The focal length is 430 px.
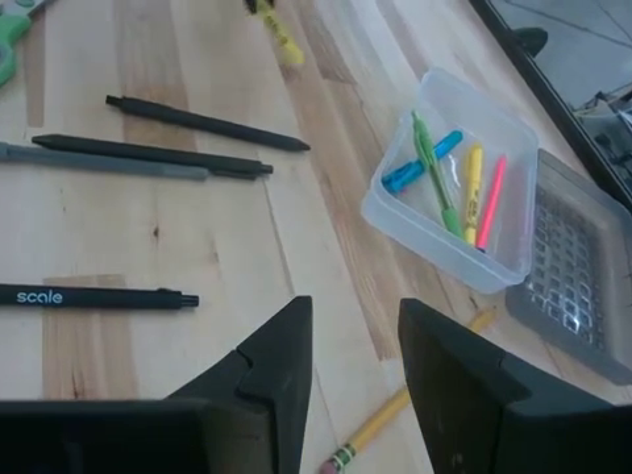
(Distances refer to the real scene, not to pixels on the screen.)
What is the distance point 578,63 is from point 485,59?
3.27m

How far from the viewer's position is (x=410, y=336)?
0.10 metres

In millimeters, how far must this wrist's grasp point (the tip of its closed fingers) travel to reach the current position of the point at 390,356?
173

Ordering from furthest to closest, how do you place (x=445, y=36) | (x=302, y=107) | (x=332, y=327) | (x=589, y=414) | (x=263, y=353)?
(x=445, y=36) > (x=302, y=107) > (x=332, y=327) > (x=263, y=353) > (x=589, y=414)

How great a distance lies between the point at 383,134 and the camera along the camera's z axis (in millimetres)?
393

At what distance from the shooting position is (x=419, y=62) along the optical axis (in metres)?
0.50

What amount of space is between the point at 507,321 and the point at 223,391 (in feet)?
1.04

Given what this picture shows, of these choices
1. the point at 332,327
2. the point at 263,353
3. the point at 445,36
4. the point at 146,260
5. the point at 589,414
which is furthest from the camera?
the point at 445,36

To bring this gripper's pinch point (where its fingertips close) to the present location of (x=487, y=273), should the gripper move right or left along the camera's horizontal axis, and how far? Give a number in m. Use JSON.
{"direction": "right", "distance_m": 0.111}

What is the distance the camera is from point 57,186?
0.780ft

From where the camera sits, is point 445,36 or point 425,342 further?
point 445,36

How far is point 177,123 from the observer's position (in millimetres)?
295

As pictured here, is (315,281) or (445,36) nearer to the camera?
(315,281)

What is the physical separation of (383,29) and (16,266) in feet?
1.50

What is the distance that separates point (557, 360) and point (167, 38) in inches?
15.74

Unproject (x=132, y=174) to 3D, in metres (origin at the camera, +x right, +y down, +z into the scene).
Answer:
(-0.112, -0.038, 0.261)

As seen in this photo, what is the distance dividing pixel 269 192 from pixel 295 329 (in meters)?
0.22

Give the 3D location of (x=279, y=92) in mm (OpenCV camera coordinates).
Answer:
(-31, -122, 363)

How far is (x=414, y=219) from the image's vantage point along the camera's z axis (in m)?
0.29

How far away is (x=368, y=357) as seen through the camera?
0.860 feet

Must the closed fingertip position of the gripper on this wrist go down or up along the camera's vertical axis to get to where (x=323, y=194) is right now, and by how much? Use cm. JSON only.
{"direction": "up", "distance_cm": 5.1}

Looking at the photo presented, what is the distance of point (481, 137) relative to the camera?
447 millimetres

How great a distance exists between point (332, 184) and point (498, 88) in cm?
35.4

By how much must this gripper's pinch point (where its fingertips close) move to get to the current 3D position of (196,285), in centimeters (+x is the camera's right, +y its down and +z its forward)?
(-7.8, 0.8, 13.2)

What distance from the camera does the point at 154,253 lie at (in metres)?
0.24

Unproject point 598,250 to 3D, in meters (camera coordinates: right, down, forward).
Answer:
(0.289, 0.014, 0.431)

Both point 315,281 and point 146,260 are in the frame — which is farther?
point 315,281
